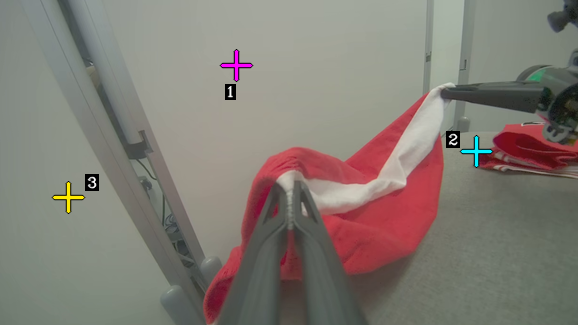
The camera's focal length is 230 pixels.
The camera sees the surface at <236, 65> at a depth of 0.43 m.
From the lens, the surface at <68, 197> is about 0.30 m away.
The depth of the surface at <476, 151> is 0.38 m.
